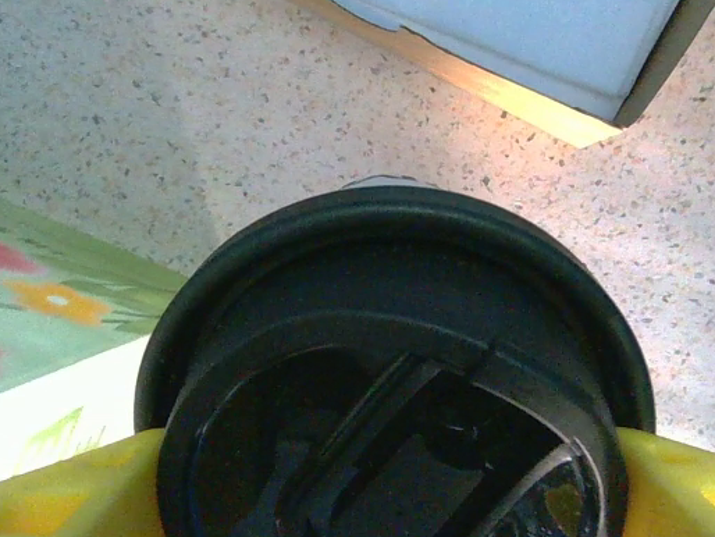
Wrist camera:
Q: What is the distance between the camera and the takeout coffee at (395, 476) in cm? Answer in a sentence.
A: The takeout coffee at (395, 476) is at a depth of 8cm.
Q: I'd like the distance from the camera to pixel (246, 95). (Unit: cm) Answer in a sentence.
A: The depth at pixel (246, 95) is 26cm.
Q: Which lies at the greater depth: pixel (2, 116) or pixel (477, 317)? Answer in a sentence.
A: Given pixel (2, 116) and pixel (477, 317), the farther one from the lens is pixel (2, 116).
